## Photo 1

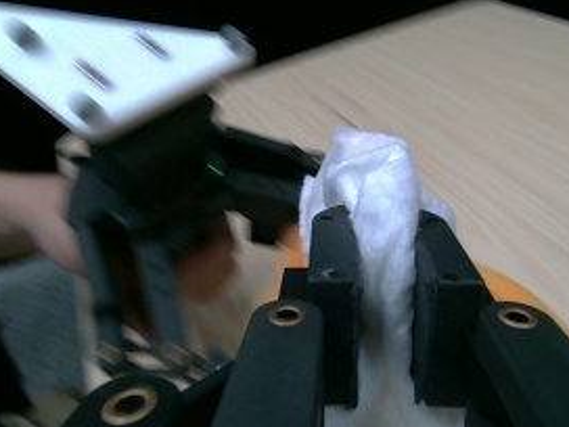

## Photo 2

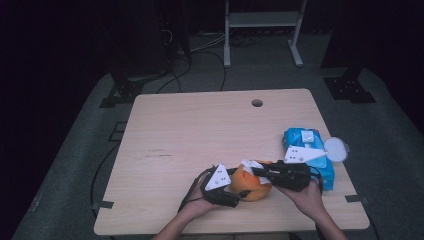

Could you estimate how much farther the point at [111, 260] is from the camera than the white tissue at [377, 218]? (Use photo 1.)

3.5 in.

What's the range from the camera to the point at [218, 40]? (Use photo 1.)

6.6 in.

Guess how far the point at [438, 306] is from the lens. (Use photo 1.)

2.8 in.

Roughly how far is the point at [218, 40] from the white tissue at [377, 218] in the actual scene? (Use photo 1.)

4.3 in.

